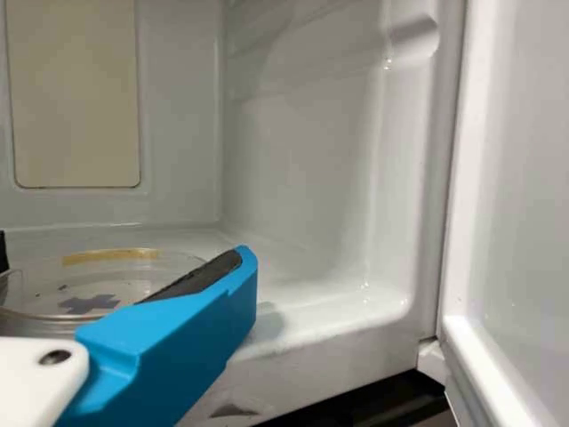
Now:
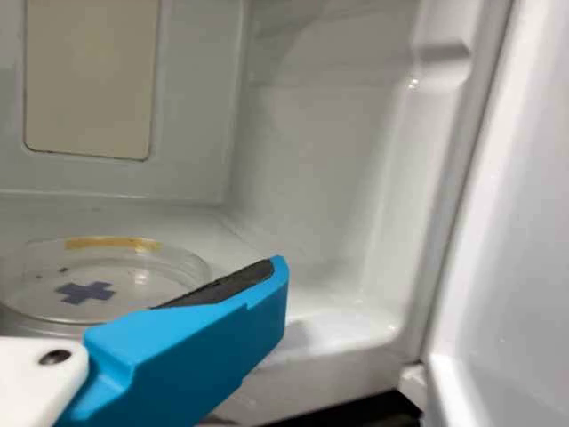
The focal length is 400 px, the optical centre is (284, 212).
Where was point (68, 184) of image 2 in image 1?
[62, 218]
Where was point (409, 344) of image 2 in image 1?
[422, 320]
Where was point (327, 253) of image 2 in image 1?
[327, 245]
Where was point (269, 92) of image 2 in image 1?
[252, 103]
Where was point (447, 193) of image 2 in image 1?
[435, 160]
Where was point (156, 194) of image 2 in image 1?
[151, 218]
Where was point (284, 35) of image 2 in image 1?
[258, 47]
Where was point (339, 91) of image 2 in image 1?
[318, 87]
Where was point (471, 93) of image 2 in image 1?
[443, 60]
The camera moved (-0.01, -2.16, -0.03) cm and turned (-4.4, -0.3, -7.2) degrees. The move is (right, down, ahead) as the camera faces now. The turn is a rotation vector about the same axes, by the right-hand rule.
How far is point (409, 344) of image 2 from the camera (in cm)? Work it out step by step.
In image 1: (422, 320)
Lens distortion: small
With the camera's turn undone = (422, 320) rotated by (4.4, 0.3, 7.2) degrees = (409, 304)
Parallax in y = 304 - 344 = -40 px
Pixels from centre = 304 - 212 = 92 px
Depth = (focal length · move down - pixels from centre · move ahead) / parallax = (400 · (-2.16) - 92 · (-0.03)) / (-40) = (-864 - (-2.76)) / (-40) = -861.24 / (-40) = 21.5 cm
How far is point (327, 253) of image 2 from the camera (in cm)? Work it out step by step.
In image 1: (327, 245)
Lens distortion: small
With the camera's turn undone = (327, 245) rotated by (4.4, 0.3, 7.2) degrees = (326, 220)
Parallax in y = 220 - 253 = -33 px
Pixels from centre = 220 - 212 = 8 px
Depth = (focal length · move down - pixels from centre · move ahead) / parallax = (400 · (-2.16) - 8 · (-0.03)) / (-33) = (-864 - (-0.24)) / (-33) = -863.76 / (-33) = 26.2 cm
